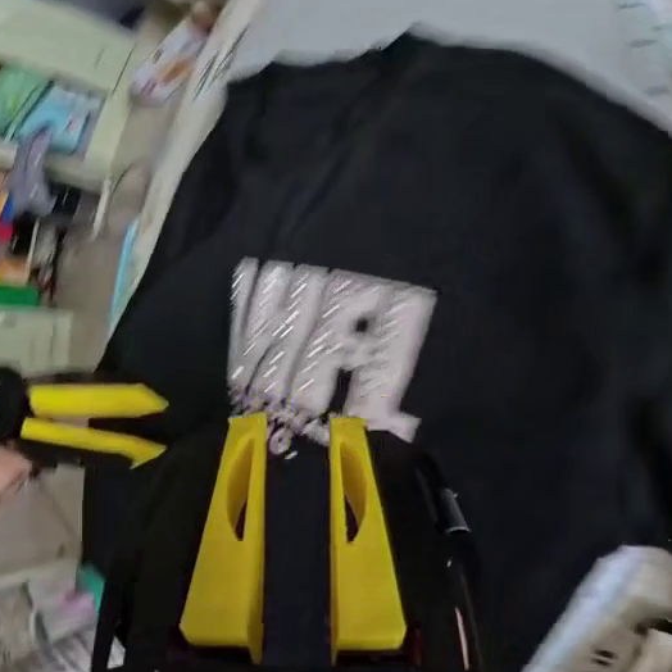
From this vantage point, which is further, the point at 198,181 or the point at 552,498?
the point at 198,181

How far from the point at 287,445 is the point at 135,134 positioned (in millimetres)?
1864

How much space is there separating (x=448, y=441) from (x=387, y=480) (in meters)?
0.150

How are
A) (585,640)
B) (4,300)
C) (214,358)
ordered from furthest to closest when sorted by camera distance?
(4,300), (214,358), (585,640)

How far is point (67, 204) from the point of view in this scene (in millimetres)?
1372

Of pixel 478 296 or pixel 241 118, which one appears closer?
pixel 478 296

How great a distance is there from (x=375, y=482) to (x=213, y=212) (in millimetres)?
316

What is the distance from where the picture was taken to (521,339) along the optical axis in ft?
0.684

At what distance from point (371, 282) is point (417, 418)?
0.326 feet

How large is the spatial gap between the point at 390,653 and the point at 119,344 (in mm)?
414

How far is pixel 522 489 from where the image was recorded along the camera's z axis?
19.2 centimetres

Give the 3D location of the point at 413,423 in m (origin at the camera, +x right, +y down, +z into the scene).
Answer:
(0.052, 0.056, 0.232)

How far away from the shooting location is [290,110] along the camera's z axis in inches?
11.87

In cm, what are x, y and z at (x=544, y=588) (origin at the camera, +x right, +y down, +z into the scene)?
(14.3, 15.2, 17.5)

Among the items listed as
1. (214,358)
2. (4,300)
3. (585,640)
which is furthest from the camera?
(4,300)

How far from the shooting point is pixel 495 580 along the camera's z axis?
189mm

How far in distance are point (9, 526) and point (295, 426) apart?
287.8 cm

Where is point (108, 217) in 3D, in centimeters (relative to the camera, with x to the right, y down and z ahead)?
(-108.7, -64.7, 156.2)

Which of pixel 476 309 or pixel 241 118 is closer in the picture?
pixel 476 309

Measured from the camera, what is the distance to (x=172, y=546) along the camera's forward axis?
0.206ft

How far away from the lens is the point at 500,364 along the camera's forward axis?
0.696 feet

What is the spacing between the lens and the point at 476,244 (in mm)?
228

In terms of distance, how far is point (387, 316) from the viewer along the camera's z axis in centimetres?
25.1
